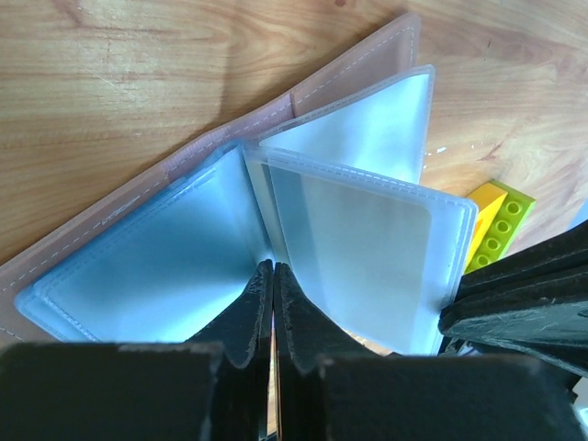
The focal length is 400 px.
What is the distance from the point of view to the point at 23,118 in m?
0.079

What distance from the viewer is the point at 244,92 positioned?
4.44 inches

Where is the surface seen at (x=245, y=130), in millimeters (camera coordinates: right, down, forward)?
(-14, -26, 115)

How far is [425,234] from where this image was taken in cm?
10.4

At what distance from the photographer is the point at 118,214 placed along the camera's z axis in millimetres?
102

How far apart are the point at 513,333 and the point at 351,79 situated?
0.307 feet

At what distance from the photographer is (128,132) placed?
96mm

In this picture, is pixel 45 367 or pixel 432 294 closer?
pixel 45 367

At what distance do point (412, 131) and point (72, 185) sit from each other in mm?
124

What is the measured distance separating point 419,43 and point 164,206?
11.4cm

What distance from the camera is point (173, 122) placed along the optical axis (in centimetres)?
10.3

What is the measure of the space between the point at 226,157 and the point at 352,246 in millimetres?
45

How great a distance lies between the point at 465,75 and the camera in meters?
0.190

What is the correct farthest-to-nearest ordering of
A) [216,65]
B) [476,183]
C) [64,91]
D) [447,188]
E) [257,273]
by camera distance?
[476,183], [447,188], [257,273], [216,65], [64,91]

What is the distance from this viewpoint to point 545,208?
0.478 meters

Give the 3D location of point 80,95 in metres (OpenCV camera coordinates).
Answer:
(-0.047, -0.027, 0.084)

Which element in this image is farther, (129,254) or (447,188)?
(447,188)

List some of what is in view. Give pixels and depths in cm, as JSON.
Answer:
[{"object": "card holder", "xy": [147, 262], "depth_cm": 11.2}]
